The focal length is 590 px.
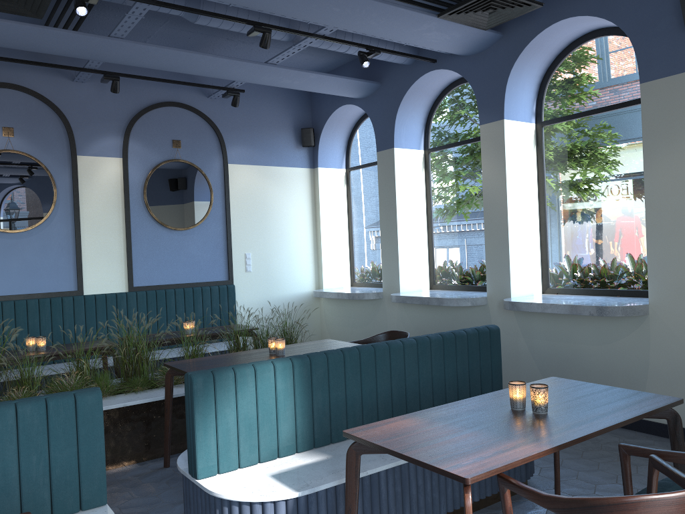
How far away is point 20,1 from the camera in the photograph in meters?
4.39

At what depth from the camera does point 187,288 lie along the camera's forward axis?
23.4 ft

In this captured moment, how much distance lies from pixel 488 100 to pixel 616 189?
1.44m

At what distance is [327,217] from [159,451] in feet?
14.6

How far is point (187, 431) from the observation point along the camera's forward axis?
2.87m

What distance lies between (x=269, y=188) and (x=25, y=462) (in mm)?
5764

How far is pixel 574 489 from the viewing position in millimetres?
3595

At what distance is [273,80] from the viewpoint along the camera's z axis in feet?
21.1

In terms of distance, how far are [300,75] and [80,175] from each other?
264 centimetres

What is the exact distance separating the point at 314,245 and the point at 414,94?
2573 millimetres

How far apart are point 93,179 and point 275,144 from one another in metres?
2.39

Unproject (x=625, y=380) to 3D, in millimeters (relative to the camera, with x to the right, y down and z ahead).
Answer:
(2245, 981, 4713)

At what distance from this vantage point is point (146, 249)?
6.91m

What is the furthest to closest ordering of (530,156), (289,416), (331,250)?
(331,250)
(530,156)
(289,416)

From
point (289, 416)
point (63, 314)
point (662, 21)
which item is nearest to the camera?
point (289, 416)

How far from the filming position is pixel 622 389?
9.70ft

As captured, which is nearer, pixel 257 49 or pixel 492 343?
pixel 492 343

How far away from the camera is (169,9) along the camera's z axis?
195 inches

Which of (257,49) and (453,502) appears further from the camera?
(257,49)

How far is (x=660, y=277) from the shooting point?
4.45 metres

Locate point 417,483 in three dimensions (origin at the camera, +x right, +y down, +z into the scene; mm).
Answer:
(385, 1169, 3063)

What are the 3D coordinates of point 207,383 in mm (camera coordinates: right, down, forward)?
(-643, 605, 2831)

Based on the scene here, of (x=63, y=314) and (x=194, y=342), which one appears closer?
(x=194, y=342)
